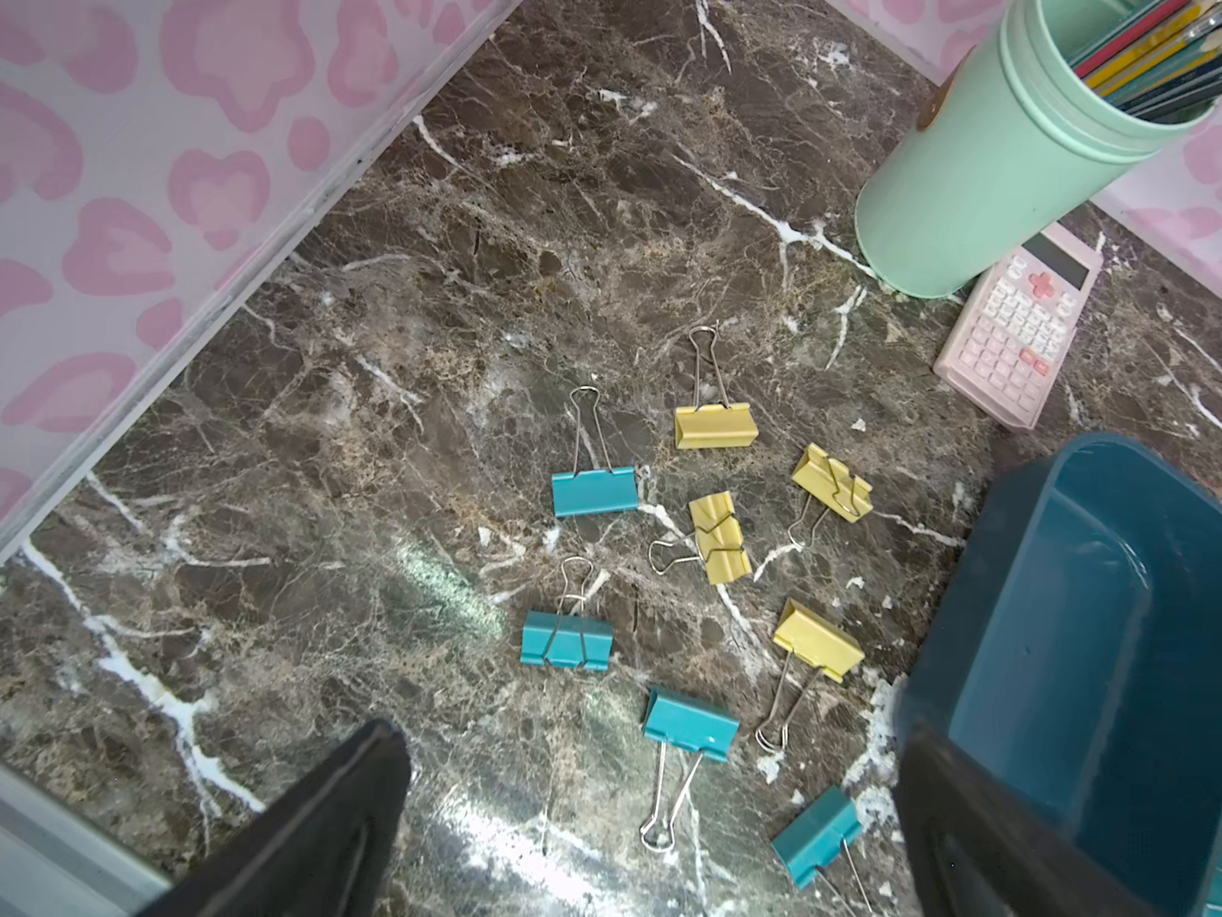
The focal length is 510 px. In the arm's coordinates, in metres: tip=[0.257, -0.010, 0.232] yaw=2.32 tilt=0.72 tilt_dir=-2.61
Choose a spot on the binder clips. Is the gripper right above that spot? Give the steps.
Binder clips: at (594, 491)
Where the gripper would land: (581, 640)
Offset right in the image ≈ 0.006 m
Offset up in the image ≈ 0.079 m
Image right, in the arm's axes = (cos(yaw), sin(yaw)) = (cos(2.32), sin(2.32)) = (-0.681, 0.732)
Image up, in the arm's axes = (-sin(yaw), cos(yaw)) = (-0.732, -0.681)
Move = offset right · image right + offset up · image up = 0.006 · (-0.681, 0.732) + 0.079 · (-0.732, -0.681) = (-0.062, -0.049) m
Target = tip + move = (0.257, -0.010) + (-0.062, -0.049) = (0.195, -0.059) m
Distance to move = √((-0.062)² + (-0.049)²) = 0.079 m
Lined up (within 0.02 m)? 0.079 ≥ 0.02, so no
